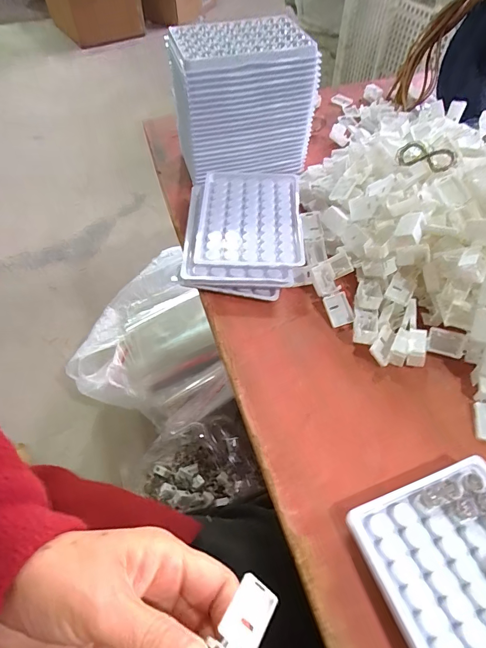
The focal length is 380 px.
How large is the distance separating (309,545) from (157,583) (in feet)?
0.288

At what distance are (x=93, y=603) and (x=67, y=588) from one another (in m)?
0.014

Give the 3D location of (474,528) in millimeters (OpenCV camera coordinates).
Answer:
(132, 117, 219)

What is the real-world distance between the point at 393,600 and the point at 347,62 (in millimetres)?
1534

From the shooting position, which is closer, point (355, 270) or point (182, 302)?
point (355, 270)

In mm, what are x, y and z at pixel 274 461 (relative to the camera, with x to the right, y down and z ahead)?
(21, 91, 254)

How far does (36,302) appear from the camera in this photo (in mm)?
1018

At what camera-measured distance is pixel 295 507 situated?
0.781 feet

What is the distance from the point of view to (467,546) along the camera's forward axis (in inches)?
8.50

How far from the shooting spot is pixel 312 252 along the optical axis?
35.9cm

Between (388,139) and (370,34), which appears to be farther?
(370,34)

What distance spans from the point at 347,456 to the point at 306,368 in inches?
2.74

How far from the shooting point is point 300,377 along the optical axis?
289mm

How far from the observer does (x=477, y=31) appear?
43.4 centimetres

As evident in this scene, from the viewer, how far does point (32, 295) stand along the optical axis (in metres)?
1.029

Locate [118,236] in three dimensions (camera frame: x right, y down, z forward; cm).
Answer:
(-40.1, -28.2, 123.7)

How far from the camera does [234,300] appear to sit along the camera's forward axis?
33.5cm

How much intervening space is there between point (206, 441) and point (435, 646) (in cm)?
53.9

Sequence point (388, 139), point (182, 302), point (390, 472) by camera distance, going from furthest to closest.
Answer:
point (182, 302) > point (388, 139) > point (390, 472)

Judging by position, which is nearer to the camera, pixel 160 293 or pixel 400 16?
pixel 160 293

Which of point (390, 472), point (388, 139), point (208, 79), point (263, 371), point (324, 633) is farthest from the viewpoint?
point (388, 139)

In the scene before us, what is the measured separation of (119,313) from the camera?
794 mm

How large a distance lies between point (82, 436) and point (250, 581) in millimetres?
833
